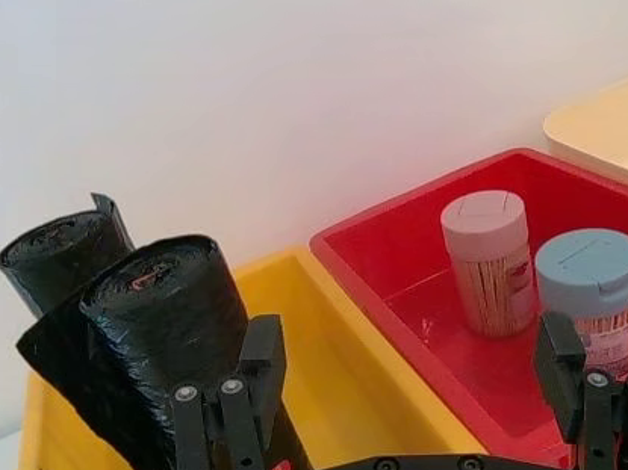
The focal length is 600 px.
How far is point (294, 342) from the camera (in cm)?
43.4
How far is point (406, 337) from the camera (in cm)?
30.9
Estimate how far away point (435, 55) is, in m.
0.477
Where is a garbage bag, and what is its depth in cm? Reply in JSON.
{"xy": [165, 312], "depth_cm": 18.9}
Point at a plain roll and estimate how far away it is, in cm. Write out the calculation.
Position in the image: (59, 253)
Opposite edges: (14, 288), (118, 213)
Apparent size = sqrt((118 - 14)^2 + (288 - 213)^2) = 128 px
Actual size ≈ 5.3 cm
Depth = focal length * actual size / apparent size = 600 * 5.3 / 128 = 24.8 cm
